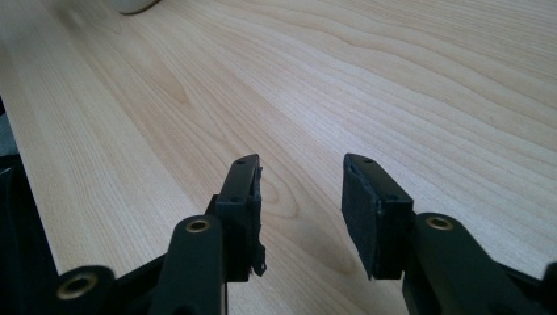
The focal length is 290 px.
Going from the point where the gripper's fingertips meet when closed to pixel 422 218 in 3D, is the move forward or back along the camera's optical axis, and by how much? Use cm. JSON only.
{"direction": "back", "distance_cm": 4.2}

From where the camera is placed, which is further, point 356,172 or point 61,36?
point 61,36

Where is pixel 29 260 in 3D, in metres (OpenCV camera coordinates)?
(-0.176, 0.073, 0.201)

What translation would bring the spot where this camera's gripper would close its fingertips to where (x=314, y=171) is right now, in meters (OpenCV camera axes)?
(0.011, 0.001, 0.041)

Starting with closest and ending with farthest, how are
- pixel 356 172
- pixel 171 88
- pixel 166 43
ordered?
pixel 356 172 → pixel 171 88 → pixel 166 43

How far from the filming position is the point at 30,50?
0.306 m

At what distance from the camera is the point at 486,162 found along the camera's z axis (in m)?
0.135

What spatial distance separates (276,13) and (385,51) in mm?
99

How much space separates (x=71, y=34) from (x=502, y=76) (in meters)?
0.383

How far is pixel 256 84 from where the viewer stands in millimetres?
197

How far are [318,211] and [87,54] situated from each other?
0.901ft

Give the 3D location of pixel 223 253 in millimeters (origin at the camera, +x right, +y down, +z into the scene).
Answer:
(-12, 21, 62)

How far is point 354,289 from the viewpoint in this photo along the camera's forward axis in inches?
4.78

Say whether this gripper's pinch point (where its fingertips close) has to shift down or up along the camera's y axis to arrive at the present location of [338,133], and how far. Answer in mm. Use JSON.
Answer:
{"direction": "up", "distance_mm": 20}

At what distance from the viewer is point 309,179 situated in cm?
15.2

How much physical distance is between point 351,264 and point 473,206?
6.1cm

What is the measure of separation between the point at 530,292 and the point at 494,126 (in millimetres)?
110

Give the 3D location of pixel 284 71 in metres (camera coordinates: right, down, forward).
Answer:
(0.004, -0.059, 0.197)

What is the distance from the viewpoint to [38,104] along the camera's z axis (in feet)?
0.827

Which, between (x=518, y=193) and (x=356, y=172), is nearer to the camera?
(x=356, y=172)

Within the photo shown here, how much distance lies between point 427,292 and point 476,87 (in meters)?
0.137

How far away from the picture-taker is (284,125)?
6.83 inches

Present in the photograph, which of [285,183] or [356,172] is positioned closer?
[356,172]

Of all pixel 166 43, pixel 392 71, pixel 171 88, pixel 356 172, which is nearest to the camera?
pixel 356 172

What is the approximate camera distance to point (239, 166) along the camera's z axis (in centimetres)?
9.4

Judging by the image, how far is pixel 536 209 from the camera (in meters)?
0.120

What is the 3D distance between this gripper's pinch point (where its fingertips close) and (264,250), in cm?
4.4
